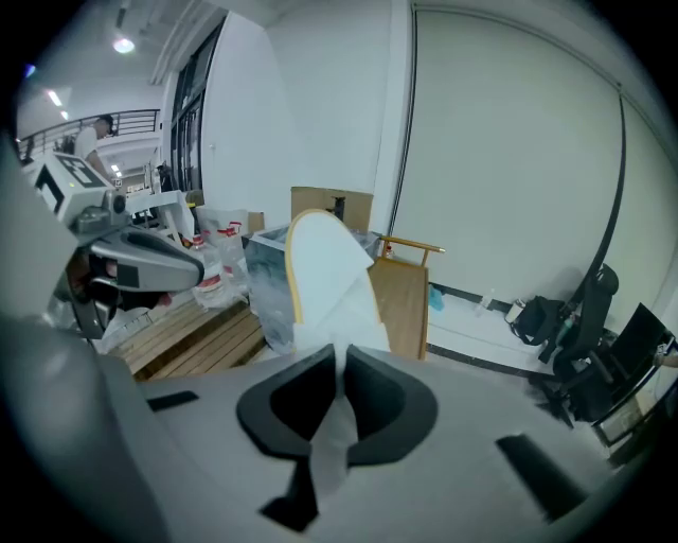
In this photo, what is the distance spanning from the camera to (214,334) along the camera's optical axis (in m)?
0.932

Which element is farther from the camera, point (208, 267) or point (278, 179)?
point (278, 179)

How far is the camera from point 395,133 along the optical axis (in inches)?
26.29

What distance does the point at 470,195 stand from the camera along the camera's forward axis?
74.7 centimetres

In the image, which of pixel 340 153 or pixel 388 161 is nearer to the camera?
pixel 388 161

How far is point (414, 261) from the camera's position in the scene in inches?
41.39

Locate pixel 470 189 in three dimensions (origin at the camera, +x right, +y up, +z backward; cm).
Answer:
(79.9, 46.6, -73.2)

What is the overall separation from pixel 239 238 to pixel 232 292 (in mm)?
439

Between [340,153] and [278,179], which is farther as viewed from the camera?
[278,179]

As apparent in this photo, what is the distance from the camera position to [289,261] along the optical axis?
0.474 feet

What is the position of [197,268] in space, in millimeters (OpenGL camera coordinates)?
(-131, -2, -118)

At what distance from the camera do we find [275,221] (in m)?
1.309

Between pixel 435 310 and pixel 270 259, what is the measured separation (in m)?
1.056

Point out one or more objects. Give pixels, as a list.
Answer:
- white slipper [323, 266]

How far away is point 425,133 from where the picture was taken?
718 millimetres

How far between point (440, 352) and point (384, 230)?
3.457 feet

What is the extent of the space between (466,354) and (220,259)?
2.016 meters

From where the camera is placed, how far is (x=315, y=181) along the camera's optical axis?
3.300 ft
